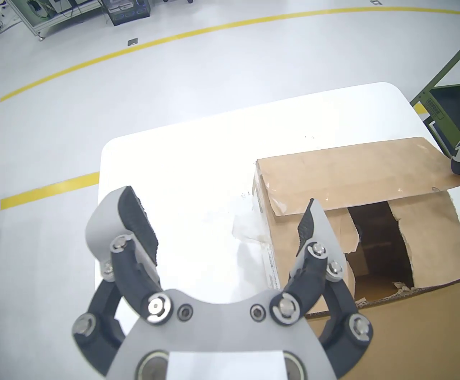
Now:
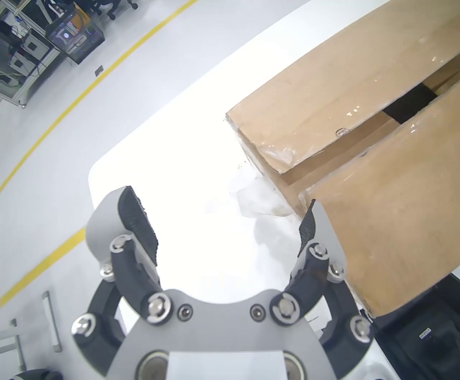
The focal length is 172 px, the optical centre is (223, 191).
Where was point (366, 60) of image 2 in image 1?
[353, 171]
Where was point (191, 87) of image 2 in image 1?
[224, 114]
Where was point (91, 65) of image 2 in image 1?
[126, 32]
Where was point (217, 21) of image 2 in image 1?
[258, 51]
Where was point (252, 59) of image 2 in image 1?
[279, 115]
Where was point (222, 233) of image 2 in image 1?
[211, 242]
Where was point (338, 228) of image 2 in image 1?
hidden
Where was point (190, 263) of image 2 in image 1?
[175, 258]
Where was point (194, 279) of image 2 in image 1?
[175, 271]
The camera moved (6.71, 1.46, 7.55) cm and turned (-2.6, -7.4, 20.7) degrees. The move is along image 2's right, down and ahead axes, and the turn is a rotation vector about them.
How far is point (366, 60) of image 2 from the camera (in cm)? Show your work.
Same point in image 1: (353, 171)
Lens distortion: too large to triangulate
Estimated depth ≈ 16.4 cm
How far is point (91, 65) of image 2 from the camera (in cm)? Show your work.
Same point in image 1: (126, 32)
Lens distortion: too large to triangulate
Estimated depth ≈ 178.4 cm
